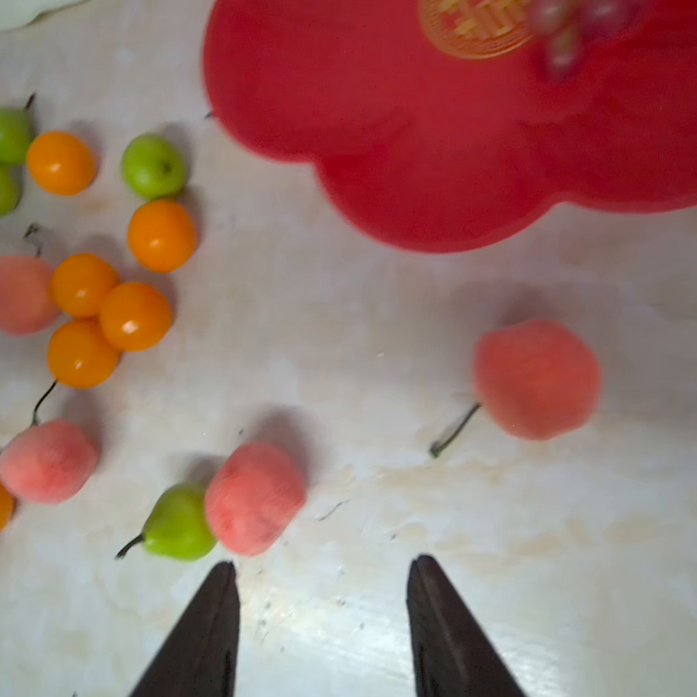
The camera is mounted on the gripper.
> What translation, in meters, carries the fingertip point onto the lone peach? Express it along the camera axes: x right, y down, z forward.
[0.073, -0.032, 0.060]
> Tell me the x, y and z of the green pear as seen from the camera, in meters, with x right, y down, z forward.
[-0.062, 0.082, 0.199]
> Using the camera's axis convention (x right, y down, z forward), give the vector in meters that goes from the gripper's fingertips to the tangerine trio.
[-0.088, -0.053, 0.125]
